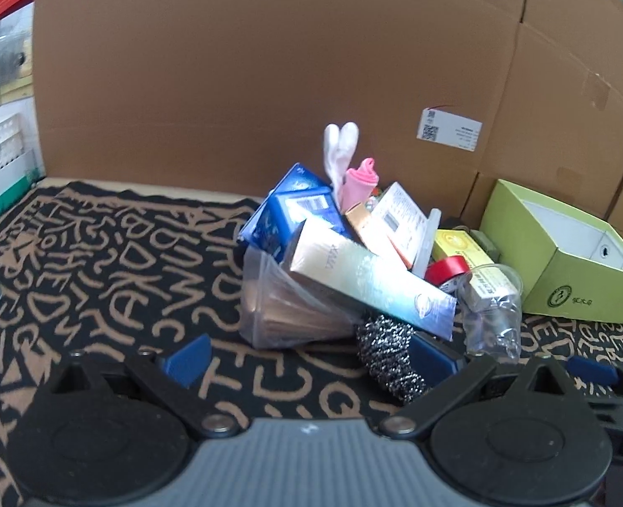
- Depth of point (474, 289) from the viewer?
- 26.8 centimetres
- Is it the case that point (388, 133) is closer to the camera than point (420, 315)? Answer yes or no.
- no
- Estimate the camera's range to point (415, 116).
- 31.6 centimetres
- What depth would a depth sensor at the camera report for point (494, 75)?
- 27.2 centimetres
